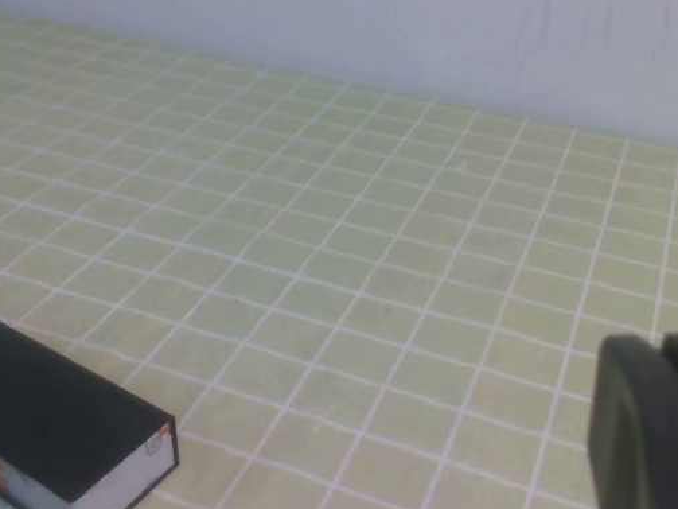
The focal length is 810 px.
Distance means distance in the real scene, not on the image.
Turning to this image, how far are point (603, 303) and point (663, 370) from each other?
522mm

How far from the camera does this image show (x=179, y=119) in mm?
837

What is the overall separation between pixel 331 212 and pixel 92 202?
0.663ft

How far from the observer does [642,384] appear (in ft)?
0.329

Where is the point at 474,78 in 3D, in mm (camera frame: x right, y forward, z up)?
(145, 871, 188)

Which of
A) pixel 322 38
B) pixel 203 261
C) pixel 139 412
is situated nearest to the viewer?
pixel 139 412

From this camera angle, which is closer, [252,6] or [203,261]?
[203,261]

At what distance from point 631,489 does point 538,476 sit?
0.387m

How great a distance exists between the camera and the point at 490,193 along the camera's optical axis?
0.735 meters

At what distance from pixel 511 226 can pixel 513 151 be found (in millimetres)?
145

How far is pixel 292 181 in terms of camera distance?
0.740m

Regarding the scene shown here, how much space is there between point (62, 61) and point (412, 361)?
2.042 feet

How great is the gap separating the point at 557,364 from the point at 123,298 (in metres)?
0.306

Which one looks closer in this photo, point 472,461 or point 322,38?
point 472,461

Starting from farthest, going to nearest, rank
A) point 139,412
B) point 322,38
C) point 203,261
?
point 322,38 → point 203,261 → point 139,412

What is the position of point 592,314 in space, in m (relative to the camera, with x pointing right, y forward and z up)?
(0.184, 0.591, -0.043)

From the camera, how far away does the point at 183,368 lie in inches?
20.81

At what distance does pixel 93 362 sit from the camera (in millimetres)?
529

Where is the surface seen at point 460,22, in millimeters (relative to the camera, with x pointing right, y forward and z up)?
(126, 842, 240)

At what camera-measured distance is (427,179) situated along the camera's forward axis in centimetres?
75.2

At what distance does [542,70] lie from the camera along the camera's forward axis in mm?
841

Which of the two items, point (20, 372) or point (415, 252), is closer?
point (20, 372)

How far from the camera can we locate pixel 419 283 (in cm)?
61.5
